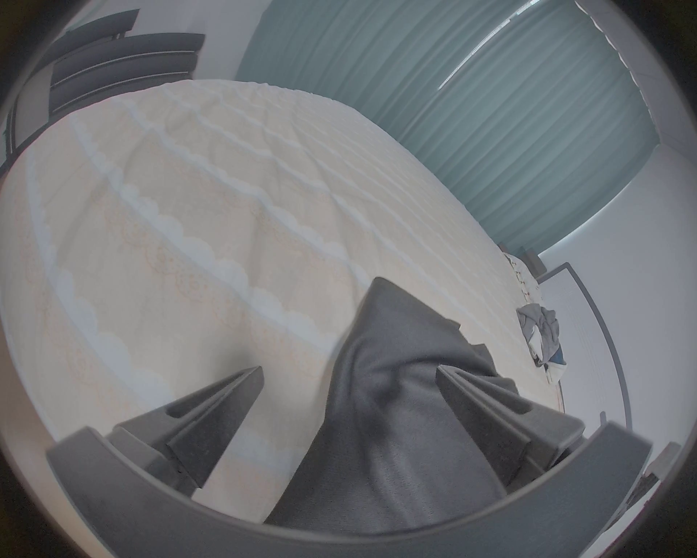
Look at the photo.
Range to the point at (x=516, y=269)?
42.6 inches
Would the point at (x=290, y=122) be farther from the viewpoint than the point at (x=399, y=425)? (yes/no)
Yes
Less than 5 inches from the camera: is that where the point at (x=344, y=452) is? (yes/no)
Yes
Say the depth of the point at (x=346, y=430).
3.3 inches
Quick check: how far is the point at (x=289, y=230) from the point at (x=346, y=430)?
5.8 inches
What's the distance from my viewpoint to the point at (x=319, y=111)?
17.1 inches
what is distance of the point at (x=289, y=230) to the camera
6.0 inches
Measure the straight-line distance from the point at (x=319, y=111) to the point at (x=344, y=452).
27.0 inches
